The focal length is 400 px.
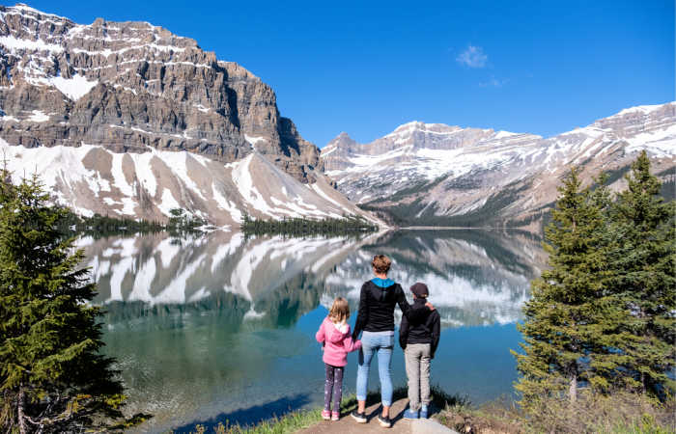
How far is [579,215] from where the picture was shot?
1697 cm

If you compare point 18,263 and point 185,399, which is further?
point 185,399

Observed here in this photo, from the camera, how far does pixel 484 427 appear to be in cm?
998

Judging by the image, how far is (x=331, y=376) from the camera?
980cm

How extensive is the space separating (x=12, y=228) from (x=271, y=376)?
55.1 feet

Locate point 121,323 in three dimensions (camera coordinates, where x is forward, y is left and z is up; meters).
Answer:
(36.53, 19.73, -9.71)

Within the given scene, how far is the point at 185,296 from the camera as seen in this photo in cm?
5031

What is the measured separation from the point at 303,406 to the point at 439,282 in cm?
4750

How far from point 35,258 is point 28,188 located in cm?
200

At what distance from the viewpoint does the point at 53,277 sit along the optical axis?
11.2 meters

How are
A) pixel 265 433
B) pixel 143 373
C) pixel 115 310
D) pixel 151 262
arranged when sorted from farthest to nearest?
pixel 151 262 > pixel 115 310 > pixel 143 373 > pixel 265 433

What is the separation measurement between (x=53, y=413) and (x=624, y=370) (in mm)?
20969

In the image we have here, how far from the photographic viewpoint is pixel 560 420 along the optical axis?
1011 centimetres

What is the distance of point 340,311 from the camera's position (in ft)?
30.5

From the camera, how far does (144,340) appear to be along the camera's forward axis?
31.1 metres

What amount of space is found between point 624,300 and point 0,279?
70.3 feet

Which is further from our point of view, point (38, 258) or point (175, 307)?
point (175, 307)

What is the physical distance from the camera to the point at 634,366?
16.3 metres

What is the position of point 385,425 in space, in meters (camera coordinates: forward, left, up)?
(9.20, -1.09, -4.79)

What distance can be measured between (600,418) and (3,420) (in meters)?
14.8

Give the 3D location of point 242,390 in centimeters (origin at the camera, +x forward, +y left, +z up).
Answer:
(2180, 516, -941)

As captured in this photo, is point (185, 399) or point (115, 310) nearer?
point (185, 399)

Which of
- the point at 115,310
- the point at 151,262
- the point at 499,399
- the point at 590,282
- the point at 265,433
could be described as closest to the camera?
the point at 265,433
